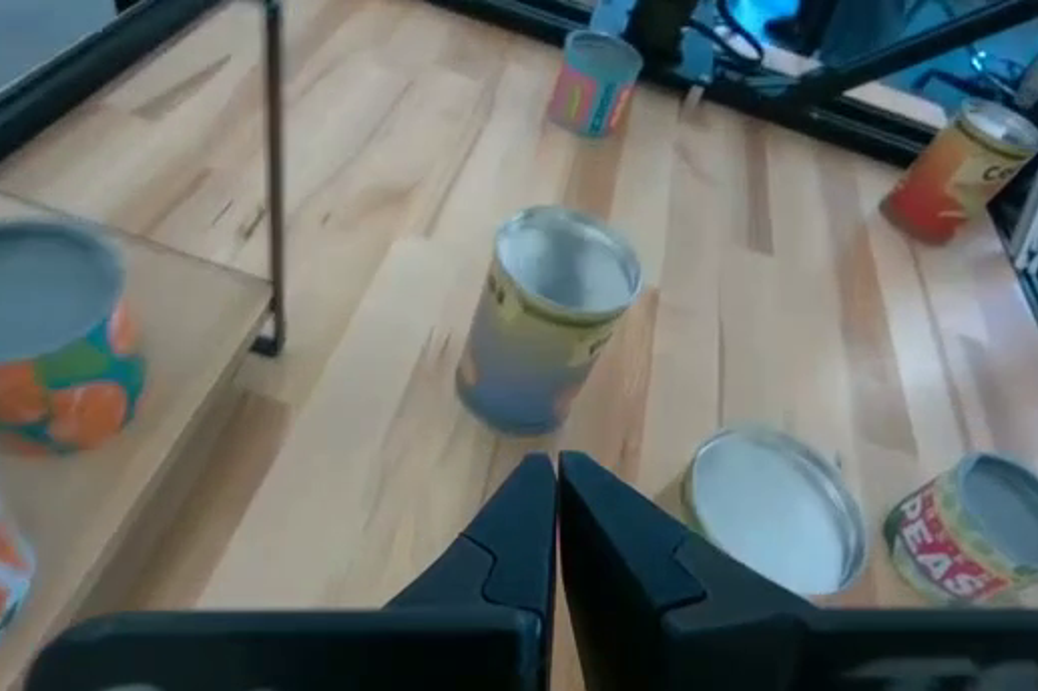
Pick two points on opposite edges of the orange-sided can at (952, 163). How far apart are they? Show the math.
Real size ≈ 6.4 cm
Edge pixels: (931, 143), (989, 199)
Apparent size = √((989 − 931)² + (199 − 143)²) = 81 px
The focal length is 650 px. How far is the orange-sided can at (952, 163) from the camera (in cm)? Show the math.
Depth = focal length × real size ÷ apparent size = 650 × 6.4 ÷ 81 = 51.4 cm
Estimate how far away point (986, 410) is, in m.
0.442
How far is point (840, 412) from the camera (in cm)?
40.8
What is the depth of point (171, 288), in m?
0.295
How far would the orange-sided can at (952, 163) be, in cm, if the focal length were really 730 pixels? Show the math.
Depth = focal length × real size ÷ apparent size = 730 × 6.4 ÷ 81 = 57.7 cm
